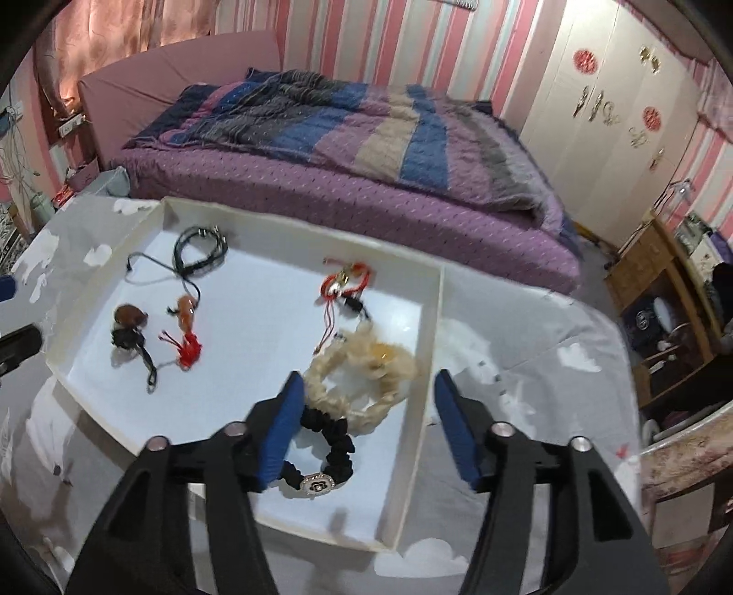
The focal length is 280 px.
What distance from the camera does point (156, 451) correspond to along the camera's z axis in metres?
0.056

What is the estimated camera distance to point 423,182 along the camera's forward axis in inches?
33.36

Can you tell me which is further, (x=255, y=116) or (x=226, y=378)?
(x=255, y=116)

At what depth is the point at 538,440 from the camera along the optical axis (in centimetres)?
19.8

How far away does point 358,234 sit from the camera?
3.007ft

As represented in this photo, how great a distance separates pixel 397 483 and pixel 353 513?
38 millimetres

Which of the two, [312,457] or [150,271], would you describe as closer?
[312,457]

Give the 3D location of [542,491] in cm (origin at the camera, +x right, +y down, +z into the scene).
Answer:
(15.4, 16.8, 17.0)

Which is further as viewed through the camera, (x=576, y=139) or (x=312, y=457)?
(x=576, y=139)

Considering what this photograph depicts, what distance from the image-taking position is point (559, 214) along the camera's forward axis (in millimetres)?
876

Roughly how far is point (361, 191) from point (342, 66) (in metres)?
2.092

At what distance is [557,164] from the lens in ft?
5.386

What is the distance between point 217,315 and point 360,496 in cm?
18.8

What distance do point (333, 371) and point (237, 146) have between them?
105.2 centimetres

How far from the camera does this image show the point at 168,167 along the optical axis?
844 millimetres

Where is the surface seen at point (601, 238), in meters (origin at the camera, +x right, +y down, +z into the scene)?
(2.222, -0.590, 1.943)

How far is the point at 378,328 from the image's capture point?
24.4cm

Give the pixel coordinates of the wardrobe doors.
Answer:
(614, 115)
